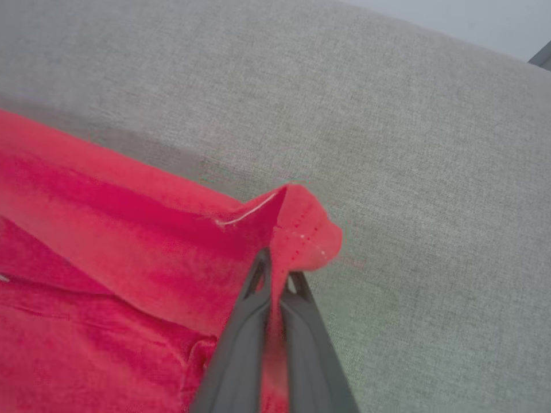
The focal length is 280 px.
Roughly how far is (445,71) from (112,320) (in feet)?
0.93

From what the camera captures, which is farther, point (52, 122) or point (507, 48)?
point (507, 48)

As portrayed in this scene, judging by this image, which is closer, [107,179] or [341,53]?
[107,179]

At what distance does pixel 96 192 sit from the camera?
162mm

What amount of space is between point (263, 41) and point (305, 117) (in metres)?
0.07

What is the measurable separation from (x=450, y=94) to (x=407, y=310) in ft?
0.53

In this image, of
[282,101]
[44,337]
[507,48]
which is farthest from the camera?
[507,48]

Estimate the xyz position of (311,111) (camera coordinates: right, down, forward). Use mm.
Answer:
(25, -65, 196)

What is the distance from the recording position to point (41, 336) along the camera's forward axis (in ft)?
0.48

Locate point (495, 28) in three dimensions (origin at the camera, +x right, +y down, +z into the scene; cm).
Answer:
(28.6, -23.1, 36.0)

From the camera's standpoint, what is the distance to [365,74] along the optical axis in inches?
8.26

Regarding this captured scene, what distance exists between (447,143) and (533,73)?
0.12 meters

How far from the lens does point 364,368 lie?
0.525 ft

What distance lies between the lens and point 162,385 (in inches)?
5.60

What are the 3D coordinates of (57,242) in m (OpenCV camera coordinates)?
(-0.127, 0.021, 0.162)

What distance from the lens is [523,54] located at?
1.240 feet

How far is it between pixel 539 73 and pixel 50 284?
0.39 m

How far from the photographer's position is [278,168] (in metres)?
0.18

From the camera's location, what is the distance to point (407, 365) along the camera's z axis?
0.16m

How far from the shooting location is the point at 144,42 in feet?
0.68

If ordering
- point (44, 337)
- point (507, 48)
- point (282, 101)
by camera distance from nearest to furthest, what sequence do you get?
point (44, 337) → point (282, 101) → point (507, 48)

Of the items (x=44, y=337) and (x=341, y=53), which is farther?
(x=341, y=53)

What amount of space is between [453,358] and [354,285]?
0.230 ft
